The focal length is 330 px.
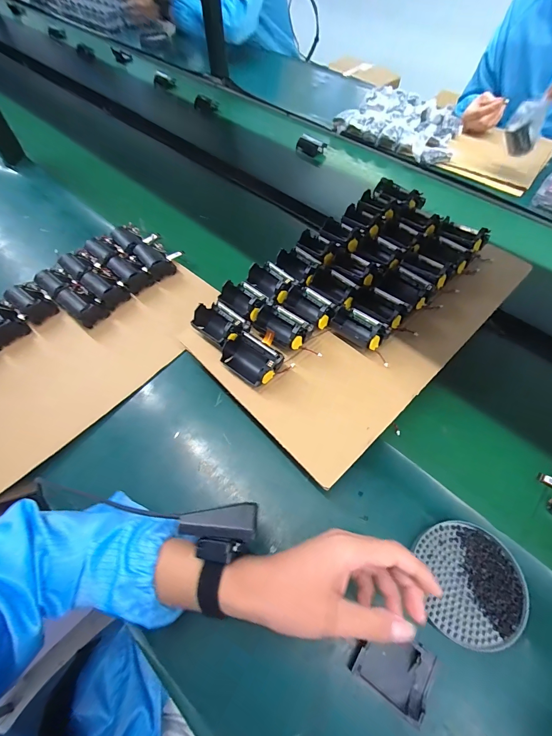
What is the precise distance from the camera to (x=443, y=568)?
363 millimetres

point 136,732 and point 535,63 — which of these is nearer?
point 136,732

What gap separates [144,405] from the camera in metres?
0.496

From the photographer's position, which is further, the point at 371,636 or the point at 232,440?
the point at 232,440

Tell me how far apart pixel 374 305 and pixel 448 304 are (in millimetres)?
120

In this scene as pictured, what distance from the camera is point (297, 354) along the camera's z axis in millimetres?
460

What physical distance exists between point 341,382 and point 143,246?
1.356 ft

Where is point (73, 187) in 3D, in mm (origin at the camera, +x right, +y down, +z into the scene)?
(-438, -390, 714)

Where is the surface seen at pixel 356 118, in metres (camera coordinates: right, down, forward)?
(0.208, -0.639, 0.847)

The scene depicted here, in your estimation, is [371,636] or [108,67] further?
[108,67]

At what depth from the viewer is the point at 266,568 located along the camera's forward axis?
0.279 meters

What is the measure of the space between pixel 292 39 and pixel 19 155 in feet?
3.750

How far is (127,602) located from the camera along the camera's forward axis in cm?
28.6

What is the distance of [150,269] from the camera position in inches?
22.37

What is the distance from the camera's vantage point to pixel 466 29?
1798mm

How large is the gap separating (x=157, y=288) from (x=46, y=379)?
10.40 inches

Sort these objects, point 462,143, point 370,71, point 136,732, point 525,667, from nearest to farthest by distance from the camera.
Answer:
point 525,667 → point 136,732 → point 462,143 → point 370,71

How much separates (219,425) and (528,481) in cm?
41.5

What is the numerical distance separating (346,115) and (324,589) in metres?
1.021

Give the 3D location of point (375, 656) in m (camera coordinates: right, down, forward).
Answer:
(0.101, 0.293, 0.335)

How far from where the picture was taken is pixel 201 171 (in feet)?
2.774

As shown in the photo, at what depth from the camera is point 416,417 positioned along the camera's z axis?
1.567 feet

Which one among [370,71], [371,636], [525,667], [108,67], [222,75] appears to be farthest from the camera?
[370,71]
